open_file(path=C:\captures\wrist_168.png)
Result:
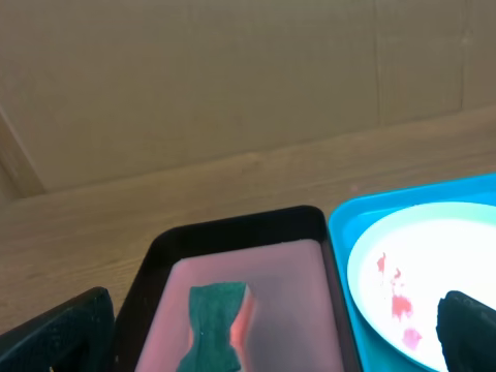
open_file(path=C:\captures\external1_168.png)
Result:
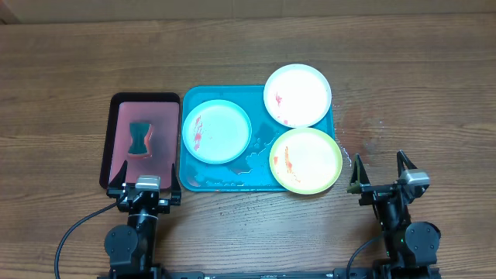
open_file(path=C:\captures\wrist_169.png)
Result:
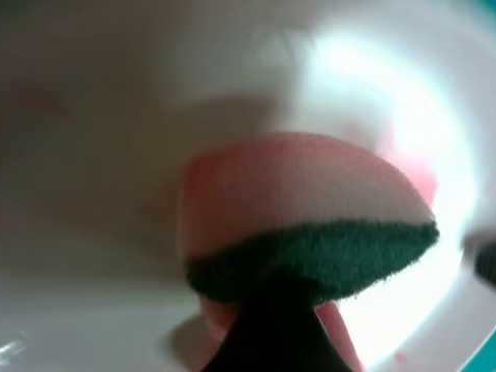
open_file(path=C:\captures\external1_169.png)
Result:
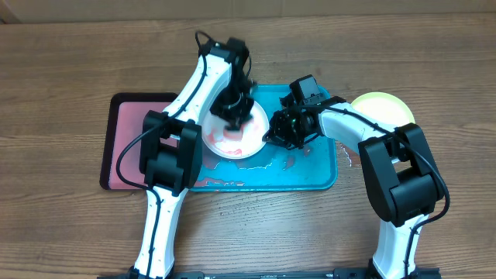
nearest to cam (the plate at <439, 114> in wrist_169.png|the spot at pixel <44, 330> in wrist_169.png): the plate at <439, 114> in wrist_169.png
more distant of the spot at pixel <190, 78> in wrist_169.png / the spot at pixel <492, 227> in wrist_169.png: the spot at pixel <492, 227> in wrist_169.png
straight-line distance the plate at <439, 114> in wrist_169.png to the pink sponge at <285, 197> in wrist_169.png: 5.1 cm
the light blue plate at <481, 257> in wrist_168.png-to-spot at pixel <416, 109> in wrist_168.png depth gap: 29.2 cm
